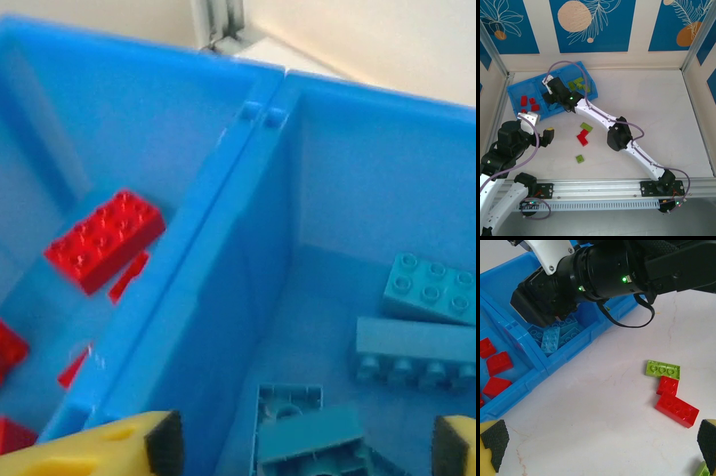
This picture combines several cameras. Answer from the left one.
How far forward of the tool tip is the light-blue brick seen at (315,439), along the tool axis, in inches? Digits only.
1.1

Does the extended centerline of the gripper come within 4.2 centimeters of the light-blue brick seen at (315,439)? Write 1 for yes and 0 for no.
1

